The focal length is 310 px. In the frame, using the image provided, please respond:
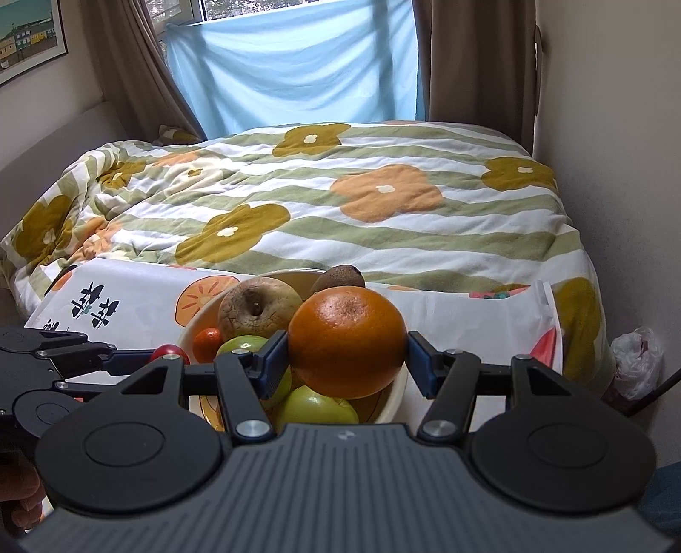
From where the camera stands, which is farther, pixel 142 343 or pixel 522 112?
pixel 522 112

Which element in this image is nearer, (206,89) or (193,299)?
(193,299)

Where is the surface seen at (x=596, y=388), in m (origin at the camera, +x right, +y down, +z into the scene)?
(0.491, 0.247, 0.433)

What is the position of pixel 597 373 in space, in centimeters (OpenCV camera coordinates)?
(46.5, 20.6, 41.7)

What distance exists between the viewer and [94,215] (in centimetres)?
89.8

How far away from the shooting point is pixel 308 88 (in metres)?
1.358

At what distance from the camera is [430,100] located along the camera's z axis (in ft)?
3.890

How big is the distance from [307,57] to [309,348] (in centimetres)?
151.1

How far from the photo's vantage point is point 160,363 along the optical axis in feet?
0.263

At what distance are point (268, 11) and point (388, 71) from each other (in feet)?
2.120

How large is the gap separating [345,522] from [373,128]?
116.8cm

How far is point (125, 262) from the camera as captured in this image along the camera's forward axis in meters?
0.414

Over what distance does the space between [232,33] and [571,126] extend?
151.5 cm

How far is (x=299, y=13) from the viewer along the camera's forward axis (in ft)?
3.632

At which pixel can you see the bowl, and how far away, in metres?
(394,394), 0.202 metres

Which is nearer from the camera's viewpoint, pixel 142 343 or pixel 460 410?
pixel 460 410

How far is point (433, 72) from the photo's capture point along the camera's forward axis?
108.0 cm

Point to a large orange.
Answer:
(347, 340)

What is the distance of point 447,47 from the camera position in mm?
983

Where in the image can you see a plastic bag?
(636, 362)
